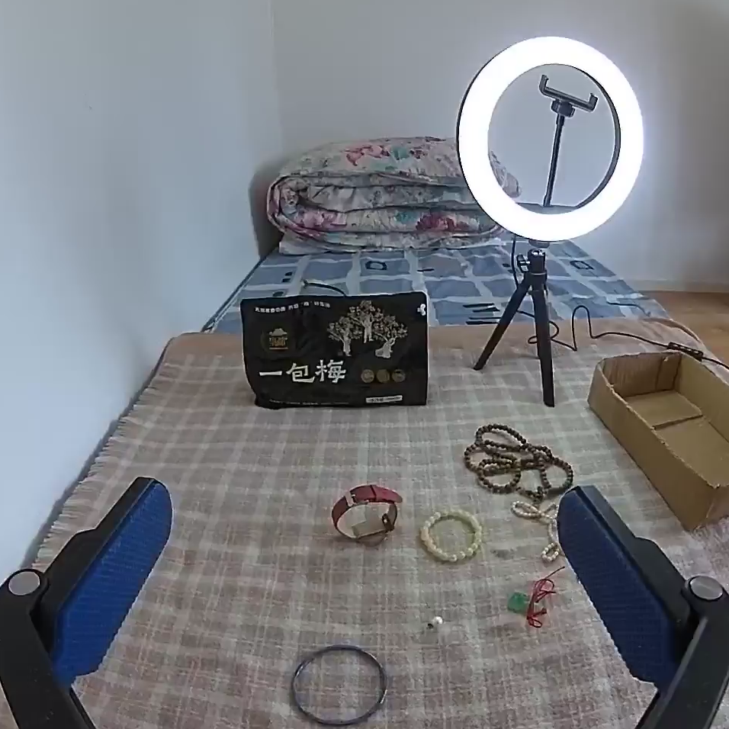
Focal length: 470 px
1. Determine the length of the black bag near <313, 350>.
23.4 cm
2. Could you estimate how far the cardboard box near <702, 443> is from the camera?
46.3 cm
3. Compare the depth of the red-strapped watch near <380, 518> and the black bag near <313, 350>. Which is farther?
The black bag
